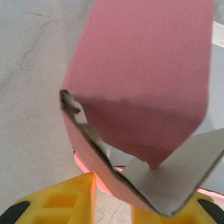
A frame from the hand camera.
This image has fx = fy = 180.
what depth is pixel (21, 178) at around 144 mm
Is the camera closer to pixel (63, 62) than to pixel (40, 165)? no
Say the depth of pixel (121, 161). around 167 mm
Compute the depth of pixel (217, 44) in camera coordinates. around 250 mm
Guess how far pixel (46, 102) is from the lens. around 168 mm
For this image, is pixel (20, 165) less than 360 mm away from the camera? yes
